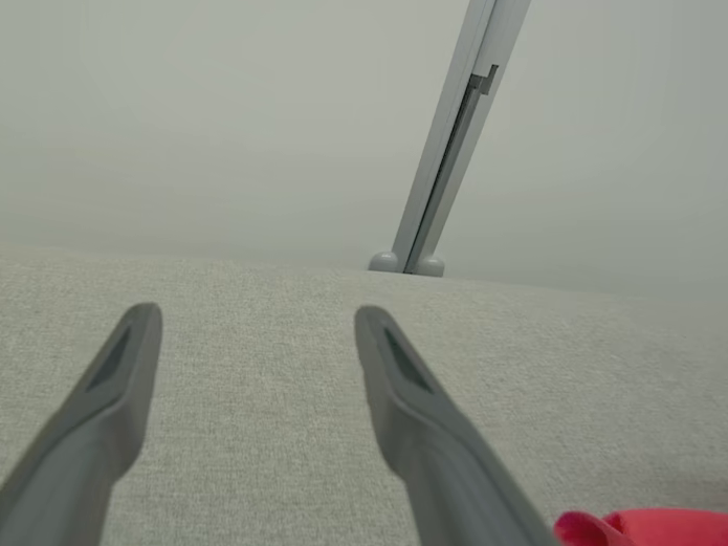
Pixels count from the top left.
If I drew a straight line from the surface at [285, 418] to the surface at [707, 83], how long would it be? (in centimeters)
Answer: 73.0
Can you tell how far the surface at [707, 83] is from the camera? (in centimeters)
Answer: 71.7
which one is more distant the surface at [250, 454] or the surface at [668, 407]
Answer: surface at [668, 407]
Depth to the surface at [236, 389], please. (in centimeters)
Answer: 26.2
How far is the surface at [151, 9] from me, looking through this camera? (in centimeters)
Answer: 52.8
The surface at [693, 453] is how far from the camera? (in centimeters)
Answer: 30.8
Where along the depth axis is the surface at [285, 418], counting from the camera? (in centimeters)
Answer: 25.2
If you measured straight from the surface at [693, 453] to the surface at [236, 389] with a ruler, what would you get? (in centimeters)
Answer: 25.4
